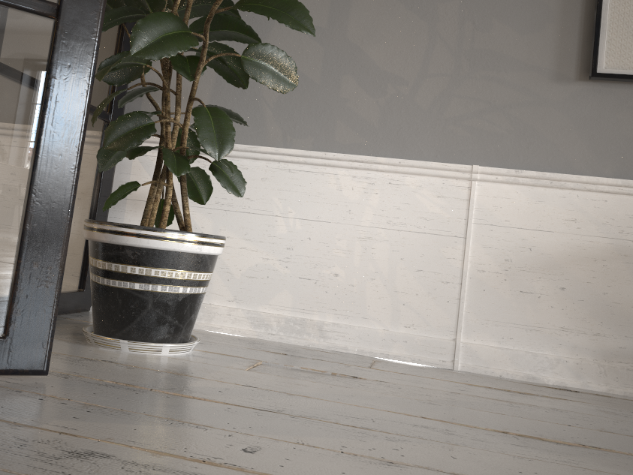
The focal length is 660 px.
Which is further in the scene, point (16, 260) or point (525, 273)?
point (525, 273)

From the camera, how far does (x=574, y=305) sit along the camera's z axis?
76.4 inches

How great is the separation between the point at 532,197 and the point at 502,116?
0.85ft

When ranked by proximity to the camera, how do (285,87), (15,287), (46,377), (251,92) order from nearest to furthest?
(15,287), (46,377), (285,87), (251,92)

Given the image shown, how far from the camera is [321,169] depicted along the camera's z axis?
2087 millimetres

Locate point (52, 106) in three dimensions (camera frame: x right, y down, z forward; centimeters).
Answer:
(-47, -23, 116)

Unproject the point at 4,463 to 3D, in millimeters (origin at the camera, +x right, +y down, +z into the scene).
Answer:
(-363, 262, 783)

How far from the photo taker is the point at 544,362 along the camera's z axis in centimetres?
194

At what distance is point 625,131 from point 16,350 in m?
1.69

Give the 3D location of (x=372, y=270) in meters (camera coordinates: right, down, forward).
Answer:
(0.17, 0.10, 2.05)

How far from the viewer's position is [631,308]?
6.29ft

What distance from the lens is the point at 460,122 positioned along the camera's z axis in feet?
6.62

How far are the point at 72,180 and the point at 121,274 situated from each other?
41 cm

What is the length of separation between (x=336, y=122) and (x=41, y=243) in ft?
3.73

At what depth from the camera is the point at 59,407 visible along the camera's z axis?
1041 millimetres

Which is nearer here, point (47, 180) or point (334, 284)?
point (47, 180)

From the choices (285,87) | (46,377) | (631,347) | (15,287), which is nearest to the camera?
(15,287)

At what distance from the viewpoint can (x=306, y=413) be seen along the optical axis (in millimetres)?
1212

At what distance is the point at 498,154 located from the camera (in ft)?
6.54

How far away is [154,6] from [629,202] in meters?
1.41

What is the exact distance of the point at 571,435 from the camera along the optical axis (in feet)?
4.33

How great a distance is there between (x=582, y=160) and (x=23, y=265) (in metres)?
1.54

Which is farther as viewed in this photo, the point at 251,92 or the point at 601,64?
the point at 251,92
